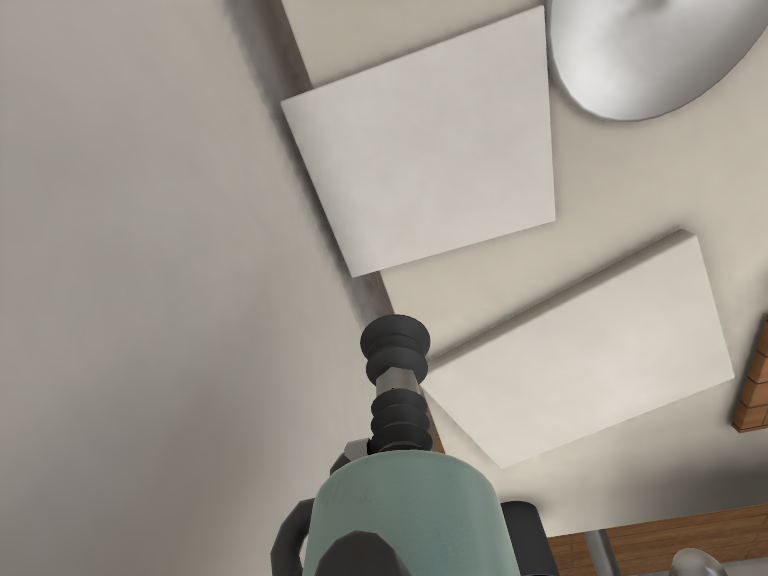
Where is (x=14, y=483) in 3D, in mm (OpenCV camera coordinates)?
(-78, 41, 73)

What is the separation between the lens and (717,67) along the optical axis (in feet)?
0.925

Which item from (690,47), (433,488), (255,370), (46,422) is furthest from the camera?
(690,47)

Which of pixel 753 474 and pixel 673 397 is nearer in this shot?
pixel 673 397

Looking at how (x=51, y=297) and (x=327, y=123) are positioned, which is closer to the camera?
(x=51, y=297)

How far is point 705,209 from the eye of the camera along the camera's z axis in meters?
0.355

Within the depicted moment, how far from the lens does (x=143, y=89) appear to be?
5.75 inches

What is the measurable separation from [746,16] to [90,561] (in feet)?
1.557

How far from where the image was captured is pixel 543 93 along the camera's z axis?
292 mm

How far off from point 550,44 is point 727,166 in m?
0.220

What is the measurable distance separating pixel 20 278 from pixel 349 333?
27.8cm

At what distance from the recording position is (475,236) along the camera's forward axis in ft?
1.176

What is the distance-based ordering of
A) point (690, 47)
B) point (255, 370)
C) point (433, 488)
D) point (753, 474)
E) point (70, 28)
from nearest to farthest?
1. point (433, 488)
2. point (70, 28)
3. point (255, 370)
4. point (690, 47)
5. point (753, 474)

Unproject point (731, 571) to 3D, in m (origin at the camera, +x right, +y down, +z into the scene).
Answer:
(2.502, 2.041, 2.498)

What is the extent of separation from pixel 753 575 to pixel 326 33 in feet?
13.434

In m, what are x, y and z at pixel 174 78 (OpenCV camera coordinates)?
(-0.103, -0.103, 0.170)

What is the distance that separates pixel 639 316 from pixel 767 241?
149mm

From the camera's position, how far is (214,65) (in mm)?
217

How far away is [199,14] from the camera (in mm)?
215

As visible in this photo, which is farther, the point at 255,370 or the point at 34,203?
the point at 255,370

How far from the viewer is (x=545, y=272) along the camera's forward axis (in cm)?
39.1

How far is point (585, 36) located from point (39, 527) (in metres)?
0.389

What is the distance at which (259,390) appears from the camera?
0.558 ft
